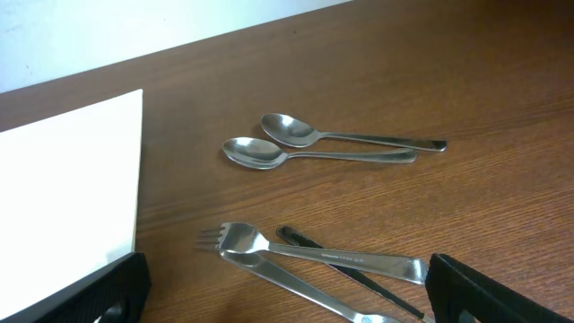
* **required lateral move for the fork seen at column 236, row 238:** Left.
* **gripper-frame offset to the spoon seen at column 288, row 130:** Right 0.003 m, down 0.033 m and forward 0.236 m.
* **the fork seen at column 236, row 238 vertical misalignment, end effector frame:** Down 0.095 m.
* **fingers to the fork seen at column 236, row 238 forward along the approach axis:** 0.130 m.
